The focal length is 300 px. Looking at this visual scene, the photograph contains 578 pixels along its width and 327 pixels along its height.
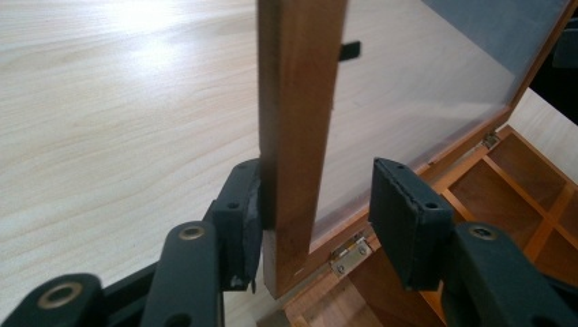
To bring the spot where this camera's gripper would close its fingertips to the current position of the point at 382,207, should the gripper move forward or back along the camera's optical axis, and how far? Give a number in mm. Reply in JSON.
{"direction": "back", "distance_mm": 26}

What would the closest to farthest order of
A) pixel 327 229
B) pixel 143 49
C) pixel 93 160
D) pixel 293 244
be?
pixel 293 244, pixel 327 229, pixel 93 160, pixel 143 49

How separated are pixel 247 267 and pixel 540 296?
0.06m

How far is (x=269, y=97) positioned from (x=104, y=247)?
0.490ft

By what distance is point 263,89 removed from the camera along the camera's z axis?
0.208 feet

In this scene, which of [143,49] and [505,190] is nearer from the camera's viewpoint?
[505,190]

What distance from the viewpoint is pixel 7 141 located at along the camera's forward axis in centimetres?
17.6

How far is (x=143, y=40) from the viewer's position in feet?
0.84

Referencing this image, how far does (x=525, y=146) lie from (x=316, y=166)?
0.26 meters

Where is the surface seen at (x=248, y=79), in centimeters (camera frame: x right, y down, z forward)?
(-3.7, -7.6, 26.9)

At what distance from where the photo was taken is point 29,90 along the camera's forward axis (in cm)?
19.8

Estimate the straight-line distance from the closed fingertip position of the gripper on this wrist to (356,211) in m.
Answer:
0.04

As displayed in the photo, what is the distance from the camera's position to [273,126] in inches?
2.63

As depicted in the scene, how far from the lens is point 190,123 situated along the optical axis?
0.22 meters

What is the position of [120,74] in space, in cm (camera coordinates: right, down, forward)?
(-13.1, -7.0, 22.9)

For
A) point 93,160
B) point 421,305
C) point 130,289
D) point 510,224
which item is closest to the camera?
point 130,289

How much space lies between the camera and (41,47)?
221 mm

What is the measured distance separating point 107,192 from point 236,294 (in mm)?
98

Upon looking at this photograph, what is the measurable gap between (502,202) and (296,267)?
19.2 cm

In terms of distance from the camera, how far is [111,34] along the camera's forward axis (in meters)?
0.25

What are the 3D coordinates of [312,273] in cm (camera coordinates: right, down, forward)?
(1.1, 5.1, 13.7)

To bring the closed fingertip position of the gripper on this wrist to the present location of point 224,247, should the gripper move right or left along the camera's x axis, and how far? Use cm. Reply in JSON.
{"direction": "left", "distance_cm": 2.5}

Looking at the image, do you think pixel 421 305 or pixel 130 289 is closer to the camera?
pixel 130 289

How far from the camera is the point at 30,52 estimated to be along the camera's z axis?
0.21 meters

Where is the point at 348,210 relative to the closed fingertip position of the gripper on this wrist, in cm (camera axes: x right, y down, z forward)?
(1.7, 1.4, 2.2)

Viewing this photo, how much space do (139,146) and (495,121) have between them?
26.7cm

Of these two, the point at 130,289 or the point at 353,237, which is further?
the point at 353,237
